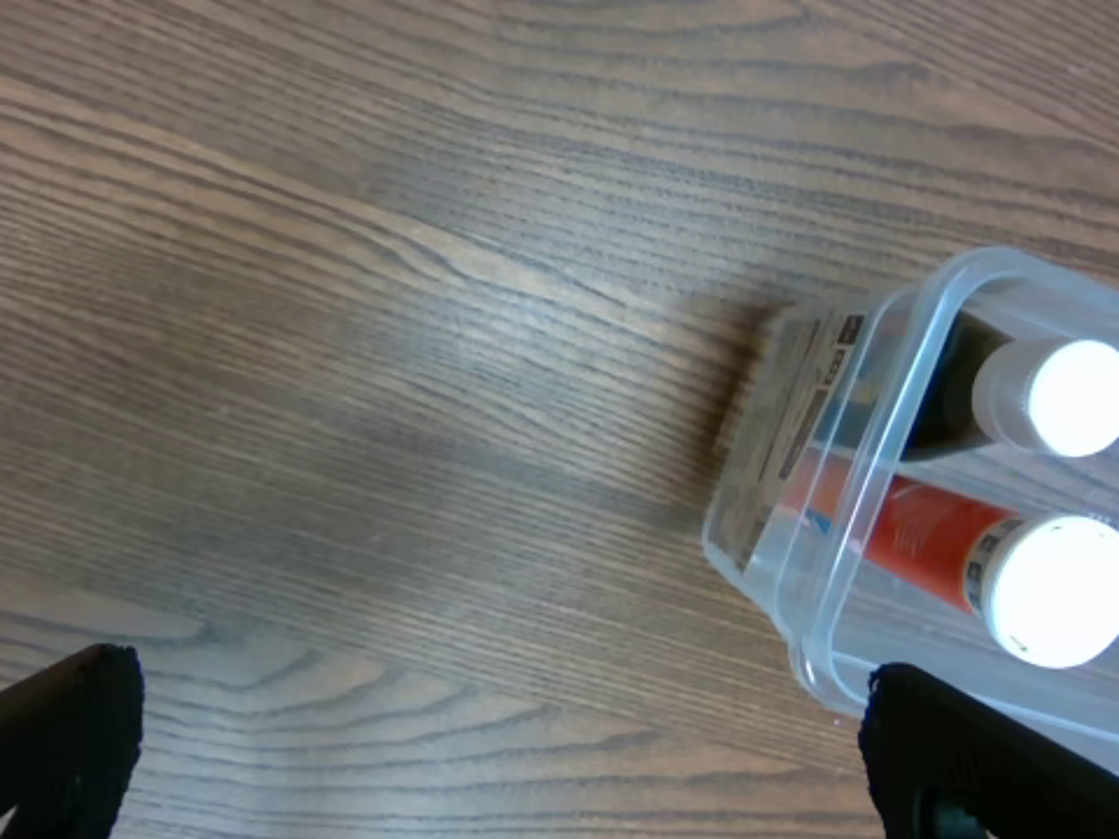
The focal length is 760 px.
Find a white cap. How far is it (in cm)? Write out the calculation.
Pixel: (1052, 385)
Endpoints: (1053, 339), (1053, 453)
Span in the image = 453 - 339 = 114 px
Physical span ≈ 2.8 cm
Distance = focal length · physical span / span in the image = 760 · 2.8 / 114 = 18.7 cm
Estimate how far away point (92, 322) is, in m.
0.255
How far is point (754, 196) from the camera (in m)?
0.285
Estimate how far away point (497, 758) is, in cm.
29.8
